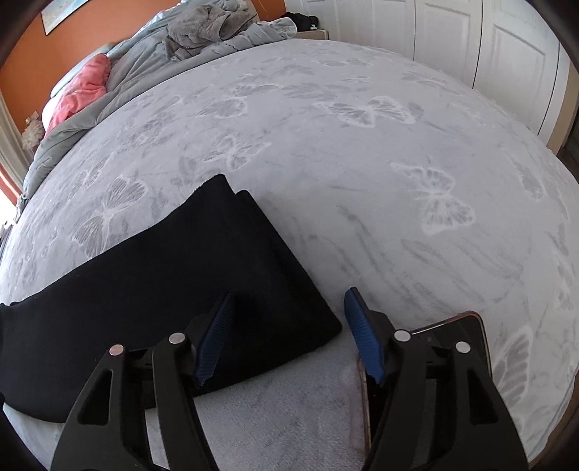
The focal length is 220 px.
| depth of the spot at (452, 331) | 0.08 m |
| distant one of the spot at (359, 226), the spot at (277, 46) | the spot at (277, 46) |
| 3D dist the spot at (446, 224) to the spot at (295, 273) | 0.11 m |
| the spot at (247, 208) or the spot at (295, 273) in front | the spot at (295, 273) |
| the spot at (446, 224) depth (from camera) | 0.13 m |
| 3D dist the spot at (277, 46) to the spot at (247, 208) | 0.89 m |
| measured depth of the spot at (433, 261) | 0.12 m |
